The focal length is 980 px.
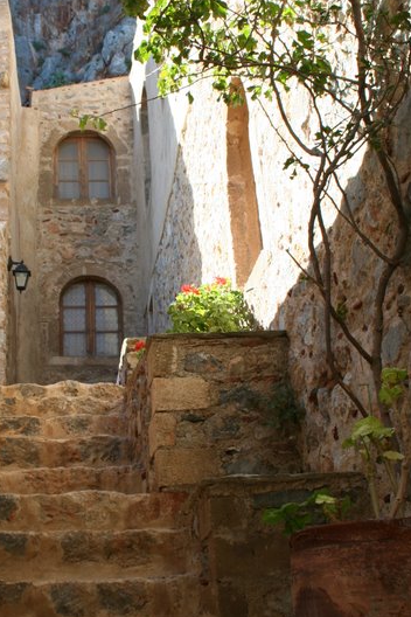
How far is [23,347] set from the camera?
10747 millimetres

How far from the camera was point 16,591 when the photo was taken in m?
3.32

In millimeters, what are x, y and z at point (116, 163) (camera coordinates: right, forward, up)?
(-1207, 13253, 1960)

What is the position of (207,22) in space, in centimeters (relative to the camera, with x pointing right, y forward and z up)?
(1, 348, 101)

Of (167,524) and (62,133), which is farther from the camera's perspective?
(62,133)

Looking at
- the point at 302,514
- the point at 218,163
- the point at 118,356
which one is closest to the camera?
the point at 302,514

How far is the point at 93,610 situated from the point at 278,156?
267 centimetres

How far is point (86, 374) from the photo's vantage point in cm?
1188

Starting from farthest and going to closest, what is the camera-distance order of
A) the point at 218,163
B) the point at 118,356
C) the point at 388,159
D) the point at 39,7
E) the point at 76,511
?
the point at 39,7
the point at 118,356
the point at 218,163
the point at 76,511
the point at 388,159

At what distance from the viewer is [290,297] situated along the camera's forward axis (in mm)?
4817

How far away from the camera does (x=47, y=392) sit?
6026 mm

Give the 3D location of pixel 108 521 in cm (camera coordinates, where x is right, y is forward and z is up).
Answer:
(-40, 399, -87)

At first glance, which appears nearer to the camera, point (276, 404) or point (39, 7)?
point (276, 404)

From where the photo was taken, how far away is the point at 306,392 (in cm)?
439

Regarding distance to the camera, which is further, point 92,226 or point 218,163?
point 92,226

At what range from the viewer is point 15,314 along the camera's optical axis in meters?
9.90

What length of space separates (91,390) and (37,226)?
277 inches

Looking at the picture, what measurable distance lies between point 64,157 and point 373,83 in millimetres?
10383

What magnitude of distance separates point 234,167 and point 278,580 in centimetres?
412

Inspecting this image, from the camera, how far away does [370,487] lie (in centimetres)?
220

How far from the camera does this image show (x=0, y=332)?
846 cm

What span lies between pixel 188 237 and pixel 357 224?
523 centimetres

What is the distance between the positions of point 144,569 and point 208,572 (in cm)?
43
